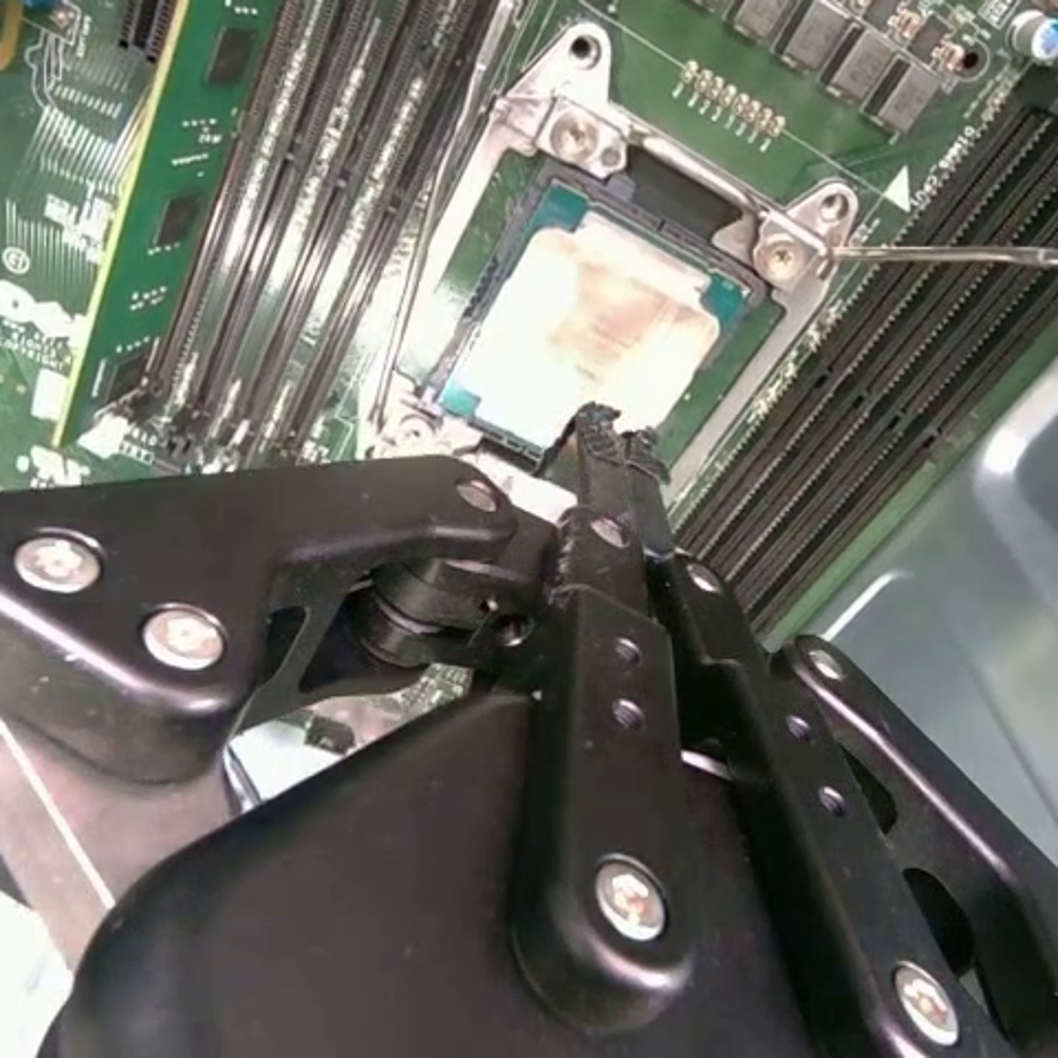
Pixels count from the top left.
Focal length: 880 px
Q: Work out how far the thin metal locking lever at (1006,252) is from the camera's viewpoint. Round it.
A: 17 centimetres
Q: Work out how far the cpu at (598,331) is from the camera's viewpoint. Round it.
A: 18 centimetres
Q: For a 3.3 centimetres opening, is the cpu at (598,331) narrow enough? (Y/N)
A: N
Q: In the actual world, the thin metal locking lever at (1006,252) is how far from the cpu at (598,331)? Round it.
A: 8 centimetres
